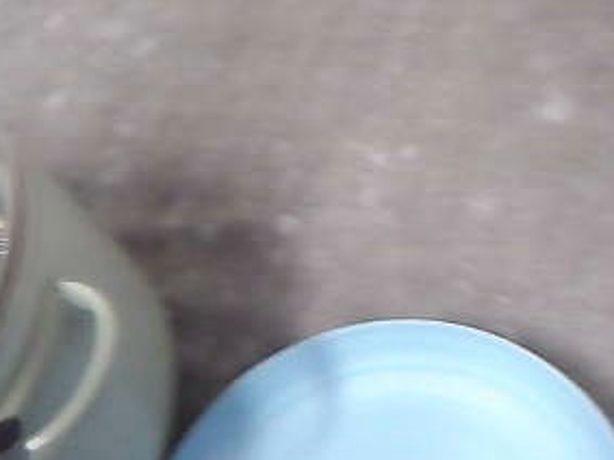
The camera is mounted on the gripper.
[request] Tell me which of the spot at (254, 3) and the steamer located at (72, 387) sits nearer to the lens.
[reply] the steamer located at (72, 387)
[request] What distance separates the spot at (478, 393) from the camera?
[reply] ~394 mm
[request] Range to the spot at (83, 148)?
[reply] ~586 mm
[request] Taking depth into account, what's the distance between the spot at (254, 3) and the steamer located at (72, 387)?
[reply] ~333 mm
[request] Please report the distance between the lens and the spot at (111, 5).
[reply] ~664 mm
